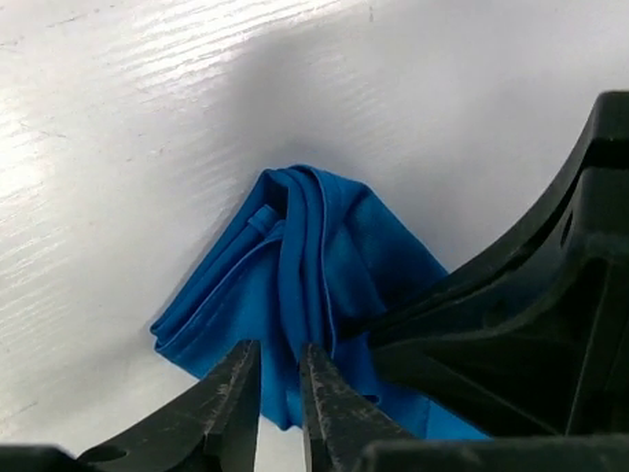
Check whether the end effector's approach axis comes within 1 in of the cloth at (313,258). Yes
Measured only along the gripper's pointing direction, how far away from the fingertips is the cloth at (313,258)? Around 1.5 in to go.
